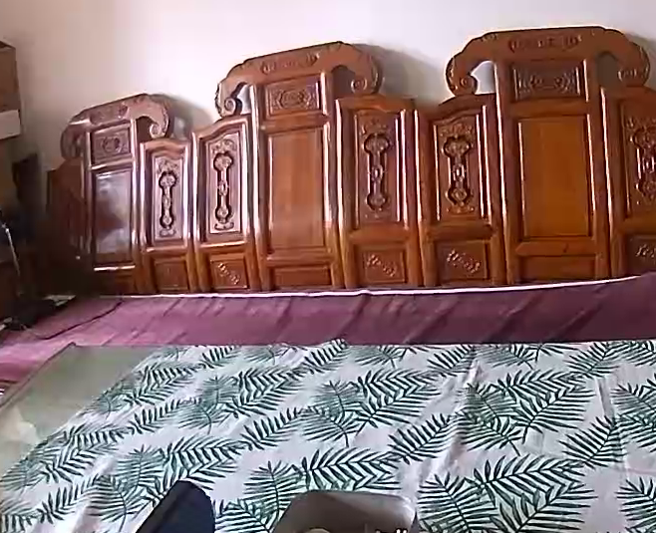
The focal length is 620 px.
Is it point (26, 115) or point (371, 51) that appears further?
point (26, 115)

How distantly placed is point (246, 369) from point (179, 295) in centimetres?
92.8

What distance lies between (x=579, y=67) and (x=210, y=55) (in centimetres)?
109.7

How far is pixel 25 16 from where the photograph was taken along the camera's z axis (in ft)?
6.863

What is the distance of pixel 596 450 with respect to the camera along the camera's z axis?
23.92 inches

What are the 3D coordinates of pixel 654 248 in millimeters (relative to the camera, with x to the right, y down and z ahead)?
(796, -55, 1360)

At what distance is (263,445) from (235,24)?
4.662ft

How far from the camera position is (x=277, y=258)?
177.2 cm

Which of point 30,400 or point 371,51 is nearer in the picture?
point 30,400

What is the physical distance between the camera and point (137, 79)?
1958 millimetres

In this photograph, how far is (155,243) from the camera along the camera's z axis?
1.954 metres

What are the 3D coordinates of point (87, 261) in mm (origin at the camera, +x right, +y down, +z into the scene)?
(-868, -31, 2085)

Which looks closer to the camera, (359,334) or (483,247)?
(359,334)

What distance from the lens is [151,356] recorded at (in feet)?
3.653

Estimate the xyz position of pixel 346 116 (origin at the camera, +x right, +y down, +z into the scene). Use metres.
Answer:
(0.041, -0.414, 1.665)

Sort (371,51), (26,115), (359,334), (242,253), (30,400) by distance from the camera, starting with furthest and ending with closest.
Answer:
1. (26,115)
2. (242,253)
3. (371,51)
4. (359,334)
5. (30,400)

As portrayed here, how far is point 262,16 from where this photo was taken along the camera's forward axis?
1.738 meters

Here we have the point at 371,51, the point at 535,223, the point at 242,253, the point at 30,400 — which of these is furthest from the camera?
the point at 242,253

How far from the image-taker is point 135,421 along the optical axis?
0.870m

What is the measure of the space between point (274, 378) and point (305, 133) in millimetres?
949

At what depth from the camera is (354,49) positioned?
1.628 metres

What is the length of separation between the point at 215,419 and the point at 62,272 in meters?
1.545

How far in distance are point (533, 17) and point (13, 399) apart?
1485 mm
